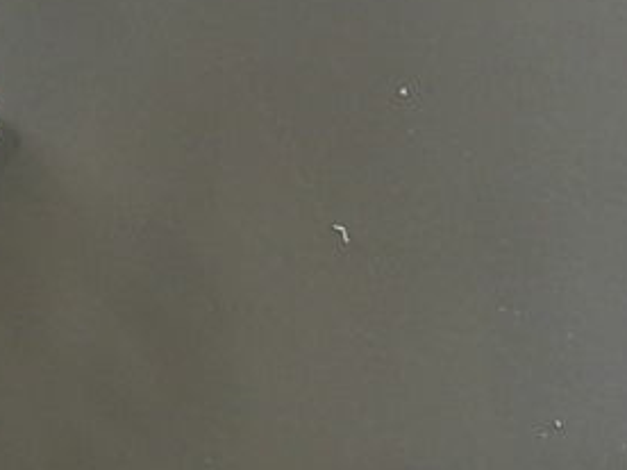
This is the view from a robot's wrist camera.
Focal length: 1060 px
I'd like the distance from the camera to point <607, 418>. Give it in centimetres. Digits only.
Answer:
36
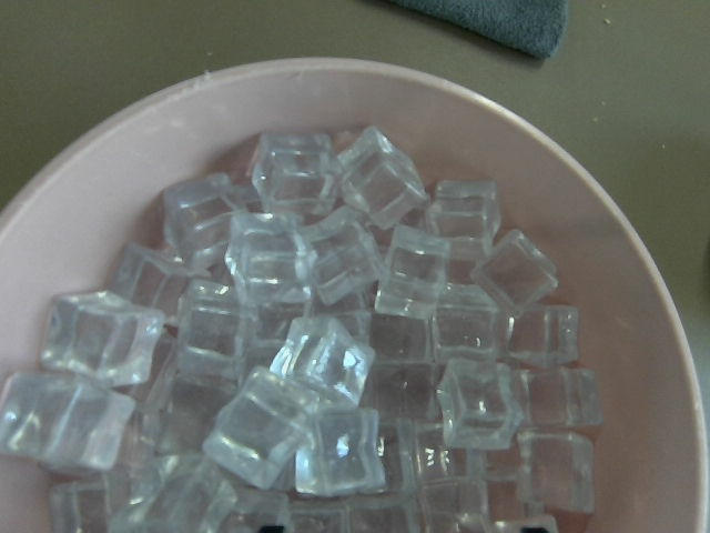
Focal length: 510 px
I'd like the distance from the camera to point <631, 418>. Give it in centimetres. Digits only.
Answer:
17
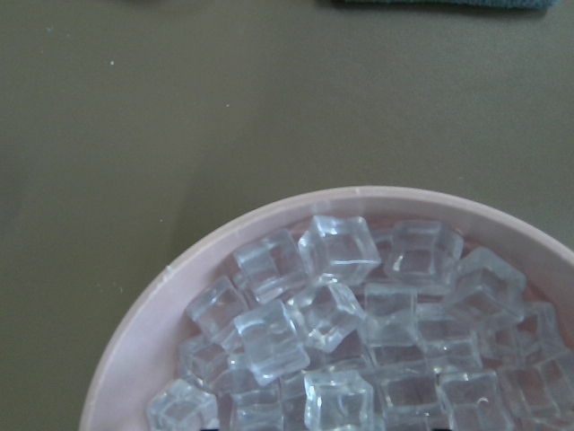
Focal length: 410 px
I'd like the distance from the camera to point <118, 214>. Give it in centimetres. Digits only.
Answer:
25
